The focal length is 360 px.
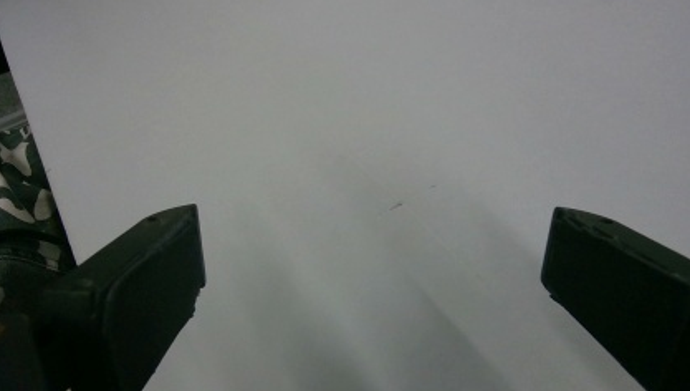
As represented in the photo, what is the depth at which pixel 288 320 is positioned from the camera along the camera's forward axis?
0.129m

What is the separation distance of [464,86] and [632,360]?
0.149m

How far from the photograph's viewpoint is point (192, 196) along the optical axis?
0.160 metres

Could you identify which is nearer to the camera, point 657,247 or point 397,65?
point 657,247

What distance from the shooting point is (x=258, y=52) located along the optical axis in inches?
8.44

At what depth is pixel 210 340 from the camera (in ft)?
0.414

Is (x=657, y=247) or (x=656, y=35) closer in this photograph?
(x=657, y=247)

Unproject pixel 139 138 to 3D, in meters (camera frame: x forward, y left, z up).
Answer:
(0.180, 0.104, 0.029)

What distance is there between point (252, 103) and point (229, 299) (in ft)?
0.342

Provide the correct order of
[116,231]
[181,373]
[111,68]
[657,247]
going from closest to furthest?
1. [657,247]
2. [181,373]
3. [116,231]
4. [111,68]

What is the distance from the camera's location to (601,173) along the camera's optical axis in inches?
6.13

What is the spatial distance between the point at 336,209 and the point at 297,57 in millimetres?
107

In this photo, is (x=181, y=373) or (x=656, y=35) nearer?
(x=181, y=373)

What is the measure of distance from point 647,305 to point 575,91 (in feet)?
0.492

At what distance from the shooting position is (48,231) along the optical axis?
217 millimetres

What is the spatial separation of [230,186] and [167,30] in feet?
0.460

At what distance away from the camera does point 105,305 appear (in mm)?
55

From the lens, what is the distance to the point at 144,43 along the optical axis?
0.226m

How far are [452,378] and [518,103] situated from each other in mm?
134

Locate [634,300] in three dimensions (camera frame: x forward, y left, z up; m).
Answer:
(0.069, -0.056, -0.020)

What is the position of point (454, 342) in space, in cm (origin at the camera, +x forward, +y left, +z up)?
(12.2, -3.7, -5.0)

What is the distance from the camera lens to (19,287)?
182 millimetres

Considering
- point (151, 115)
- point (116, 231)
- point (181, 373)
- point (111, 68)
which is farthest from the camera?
point (111, 68)
